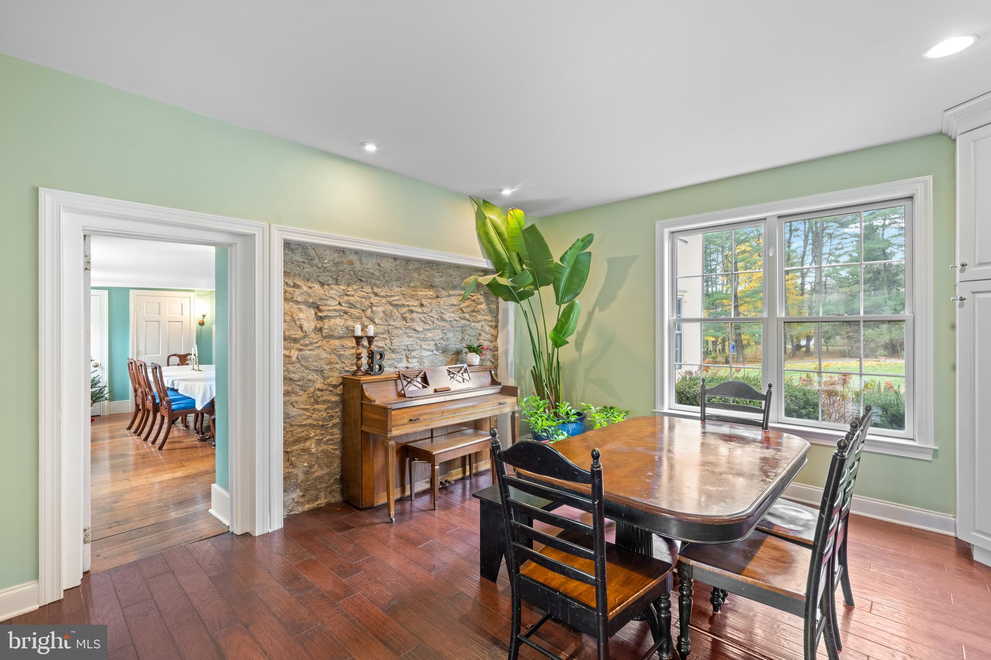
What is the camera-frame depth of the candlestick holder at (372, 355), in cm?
373.1
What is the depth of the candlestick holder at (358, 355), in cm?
364.1
